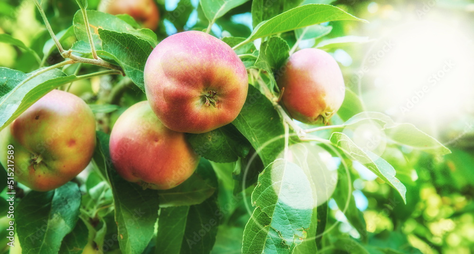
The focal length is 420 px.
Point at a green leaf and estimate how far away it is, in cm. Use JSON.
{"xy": [300, 19], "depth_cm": 30.7}
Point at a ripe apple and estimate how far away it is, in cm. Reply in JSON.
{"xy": [195, 82], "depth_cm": 27.6}
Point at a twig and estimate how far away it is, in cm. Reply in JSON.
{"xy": [89, 33], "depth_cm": 29.6}
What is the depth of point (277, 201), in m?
0.280
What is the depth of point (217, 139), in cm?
32.1
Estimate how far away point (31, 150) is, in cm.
33.3
